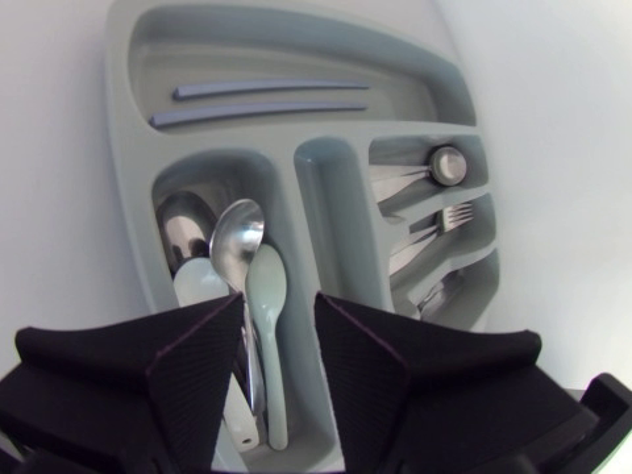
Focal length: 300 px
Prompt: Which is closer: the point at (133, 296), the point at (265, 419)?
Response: The point at (133, 296)

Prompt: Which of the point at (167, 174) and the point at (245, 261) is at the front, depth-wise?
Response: The point at (167, 174)

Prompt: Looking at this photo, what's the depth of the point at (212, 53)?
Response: 145 millimeters

